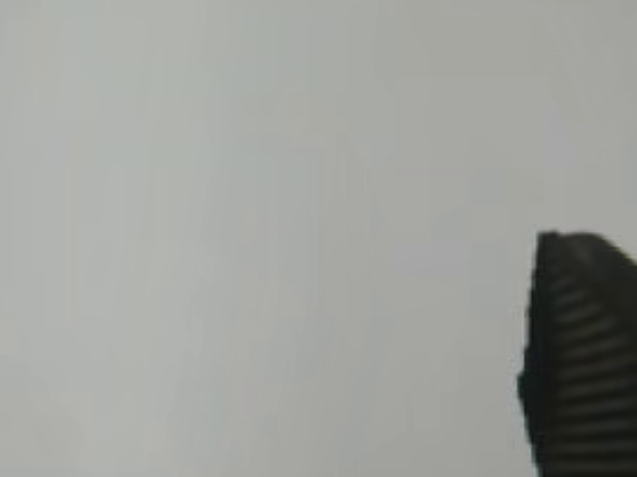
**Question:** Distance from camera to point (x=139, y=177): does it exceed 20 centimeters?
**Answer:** yep

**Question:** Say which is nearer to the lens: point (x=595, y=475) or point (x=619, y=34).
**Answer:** point (x=595, y=475)

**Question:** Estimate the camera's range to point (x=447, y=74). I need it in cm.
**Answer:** 42.4 centimeters

